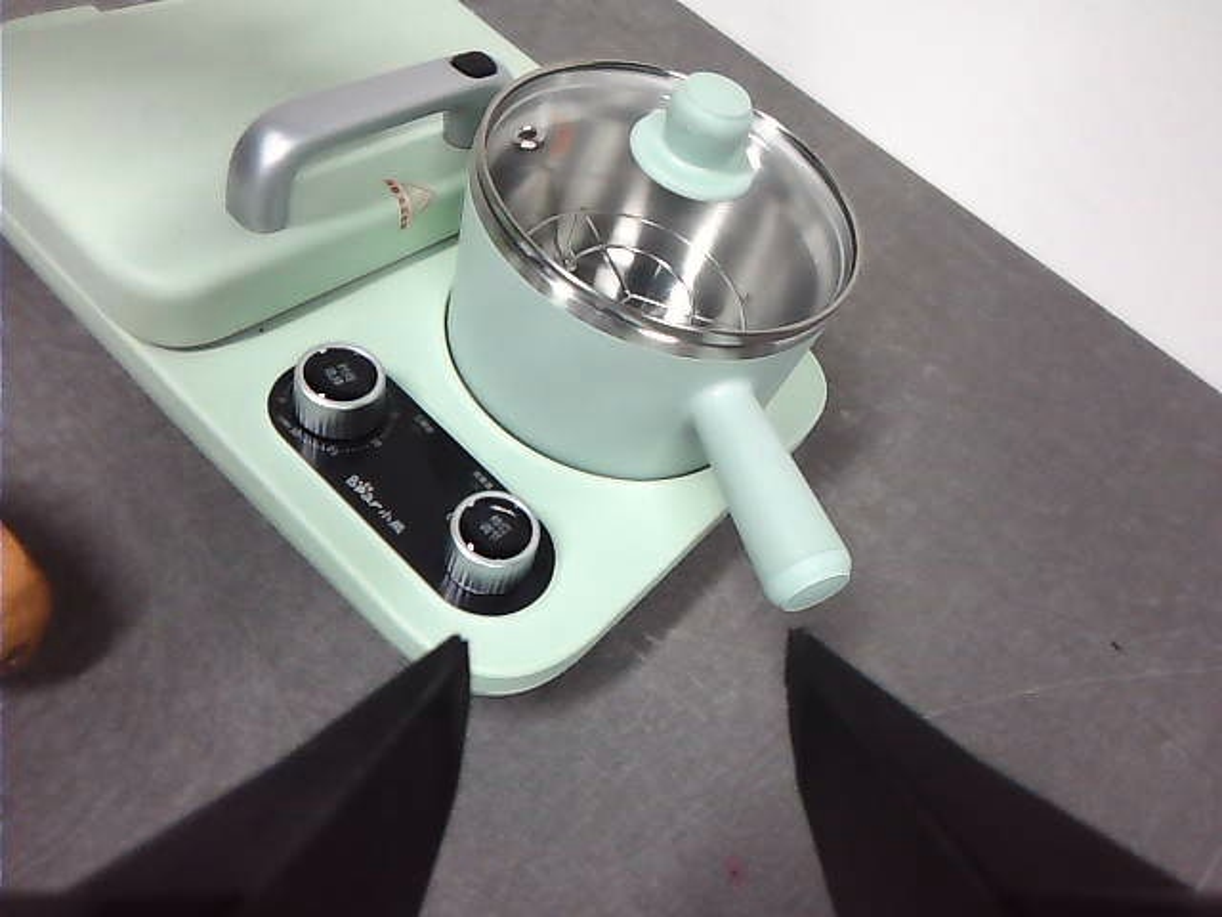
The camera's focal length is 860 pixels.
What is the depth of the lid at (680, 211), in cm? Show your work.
Real span: about 15.6 cm
Opposite edges: (472, 181), (855, 237)
Span in the image = sqrt((855 - 472)^2 + (237 - 181)^2) = 387 px
Distance = focal length * real span / span in the image = 860 * 15.6 / 387 = 34.7 cm
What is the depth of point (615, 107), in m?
0.36
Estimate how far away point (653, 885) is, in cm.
32.8
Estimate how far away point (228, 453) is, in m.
0.32
